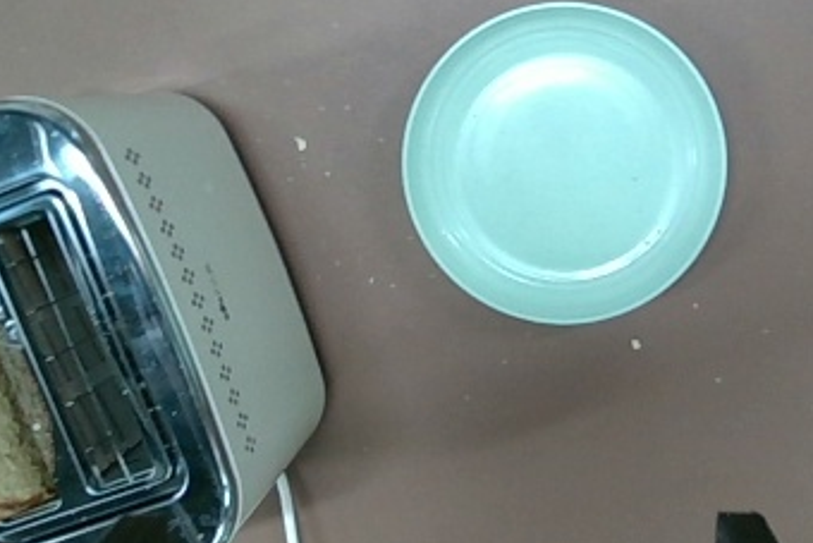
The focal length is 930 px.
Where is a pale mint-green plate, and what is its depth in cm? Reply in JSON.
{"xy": [563, 149], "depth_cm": 58.9}
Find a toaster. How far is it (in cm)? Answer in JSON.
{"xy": [101, 226], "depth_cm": 43.4}
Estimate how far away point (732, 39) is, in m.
0.578
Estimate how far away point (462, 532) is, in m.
0.630
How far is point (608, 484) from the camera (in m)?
0.618
